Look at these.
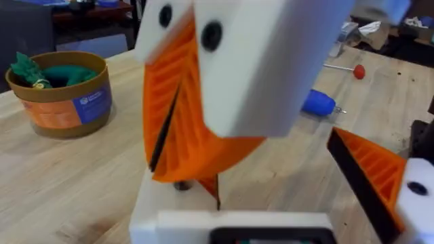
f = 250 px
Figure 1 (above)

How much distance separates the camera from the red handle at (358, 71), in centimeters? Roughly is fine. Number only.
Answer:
66
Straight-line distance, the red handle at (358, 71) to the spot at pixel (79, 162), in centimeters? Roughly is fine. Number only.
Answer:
68
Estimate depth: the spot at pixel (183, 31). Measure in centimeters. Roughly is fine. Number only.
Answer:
10
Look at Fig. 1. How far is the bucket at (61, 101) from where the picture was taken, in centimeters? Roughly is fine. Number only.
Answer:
35
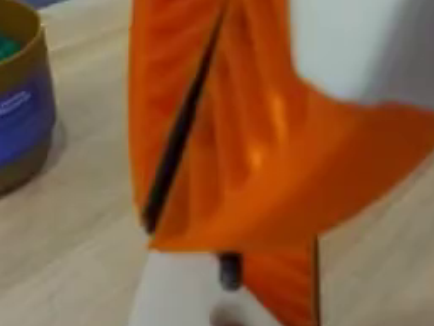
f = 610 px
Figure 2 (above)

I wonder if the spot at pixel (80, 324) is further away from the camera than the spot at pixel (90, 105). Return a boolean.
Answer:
False
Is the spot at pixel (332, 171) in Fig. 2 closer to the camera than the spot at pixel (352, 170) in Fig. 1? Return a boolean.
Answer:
True
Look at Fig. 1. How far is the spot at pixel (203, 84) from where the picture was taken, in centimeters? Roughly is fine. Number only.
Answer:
8
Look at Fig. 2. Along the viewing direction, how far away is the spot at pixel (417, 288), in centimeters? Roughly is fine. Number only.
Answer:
36
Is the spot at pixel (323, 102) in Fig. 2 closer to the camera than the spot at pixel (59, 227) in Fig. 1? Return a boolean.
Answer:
True
